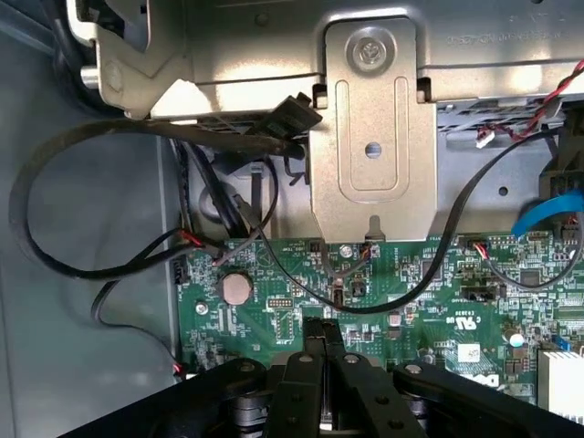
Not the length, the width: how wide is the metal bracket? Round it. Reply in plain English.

Edge to edge, the metal bracket spans 5 cm.

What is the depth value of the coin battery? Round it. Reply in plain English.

From the lens, the coin battery is about 23 cm away.

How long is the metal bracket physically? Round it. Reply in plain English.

The maximum extent of the metal bracket is roughly 7 cm.

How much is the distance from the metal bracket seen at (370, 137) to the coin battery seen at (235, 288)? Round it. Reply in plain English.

The 3D distance between the metal bracket and the coin battery comes to 13 cm.

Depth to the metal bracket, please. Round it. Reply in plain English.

The metal bracket has a depth from the camera of 14 cm.

